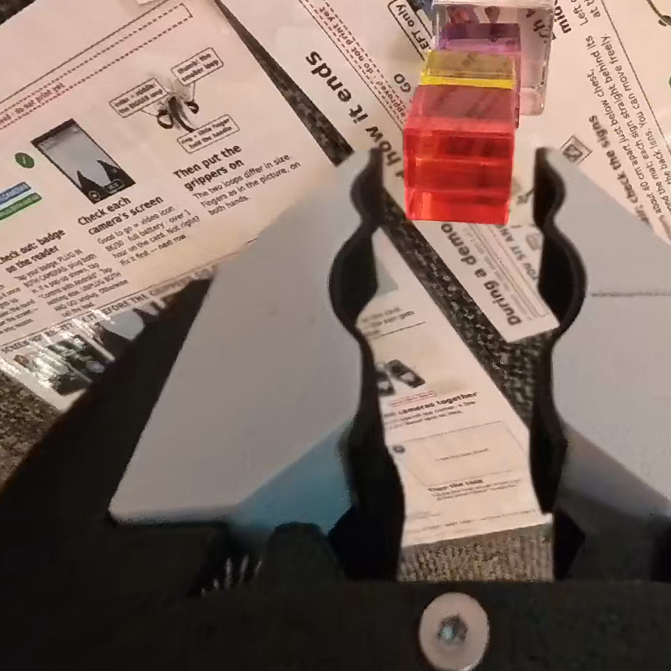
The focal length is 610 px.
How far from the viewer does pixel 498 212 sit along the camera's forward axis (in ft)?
0.45

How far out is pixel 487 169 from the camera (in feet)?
0.42

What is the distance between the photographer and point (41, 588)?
7.0cm

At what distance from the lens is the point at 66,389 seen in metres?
0.46

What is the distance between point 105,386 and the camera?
8.8cm
